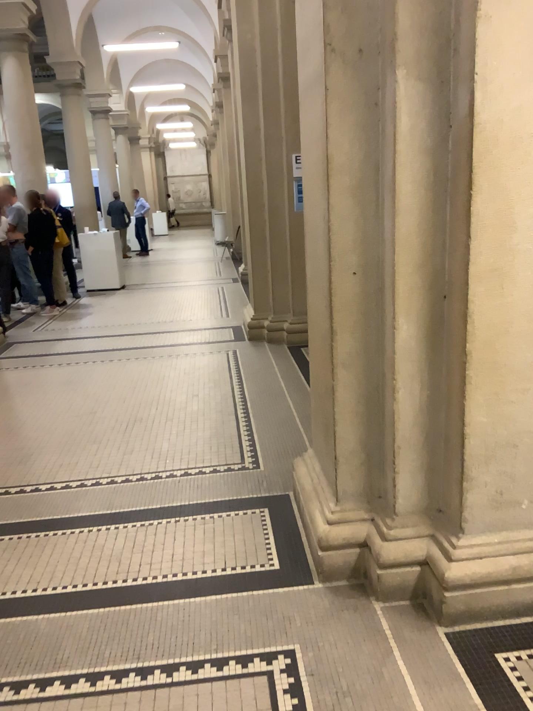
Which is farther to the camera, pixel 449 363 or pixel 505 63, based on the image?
pixel 449 363

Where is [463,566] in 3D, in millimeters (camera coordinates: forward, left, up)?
(2037, -673, -731)

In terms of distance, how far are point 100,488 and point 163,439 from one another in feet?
2.22

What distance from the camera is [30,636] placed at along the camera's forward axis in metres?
2.11

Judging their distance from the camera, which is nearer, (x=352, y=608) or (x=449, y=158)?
(x=449, y=158)

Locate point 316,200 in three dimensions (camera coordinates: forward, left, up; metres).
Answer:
(2.17, -0.18, 0.56)

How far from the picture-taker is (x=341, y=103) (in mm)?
1973

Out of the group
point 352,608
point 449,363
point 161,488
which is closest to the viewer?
point 449,363

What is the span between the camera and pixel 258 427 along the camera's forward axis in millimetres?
3857

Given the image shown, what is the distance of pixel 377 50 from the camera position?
192cm

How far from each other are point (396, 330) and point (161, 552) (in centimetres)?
140

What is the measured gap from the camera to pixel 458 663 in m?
1.88

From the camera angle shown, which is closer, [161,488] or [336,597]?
[336,597]

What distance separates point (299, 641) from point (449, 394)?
3.21 ft

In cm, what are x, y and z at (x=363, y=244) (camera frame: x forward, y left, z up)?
(211, -34, 39)

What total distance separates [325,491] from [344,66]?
1596 mm

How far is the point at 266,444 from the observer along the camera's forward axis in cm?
359

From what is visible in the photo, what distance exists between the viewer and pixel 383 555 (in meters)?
2.18

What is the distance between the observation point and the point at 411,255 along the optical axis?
77.0 inches

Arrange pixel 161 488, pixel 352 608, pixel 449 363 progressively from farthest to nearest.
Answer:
pixel 161 488 > pixel 352 608 > pixel 449 363

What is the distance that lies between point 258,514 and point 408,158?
68.7 inches

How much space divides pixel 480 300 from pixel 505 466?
1.96ft

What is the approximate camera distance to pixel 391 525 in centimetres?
223
